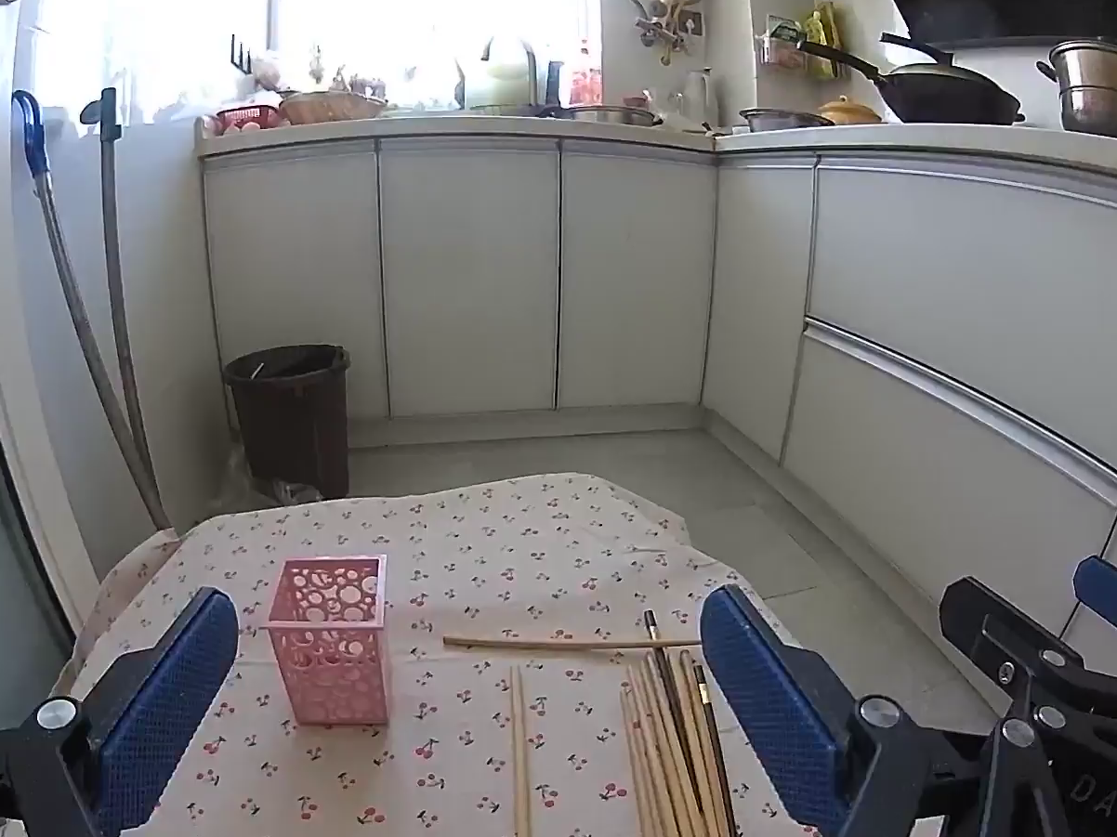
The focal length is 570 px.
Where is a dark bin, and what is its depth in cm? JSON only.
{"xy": [288, 396], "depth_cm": 101.8}
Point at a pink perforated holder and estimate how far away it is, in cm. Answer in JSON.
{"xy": [330, 677], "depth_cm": 34.0}
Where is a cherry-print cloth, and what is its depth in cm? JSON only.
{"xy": [268, 816], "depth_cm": 28.4}
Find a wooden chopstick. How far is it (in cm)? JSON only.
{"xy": [650, 832], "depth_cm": 26.9}
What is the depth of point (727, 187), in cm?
117.8
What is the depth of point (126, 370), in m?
0.645
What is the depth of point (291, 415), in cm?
103.5
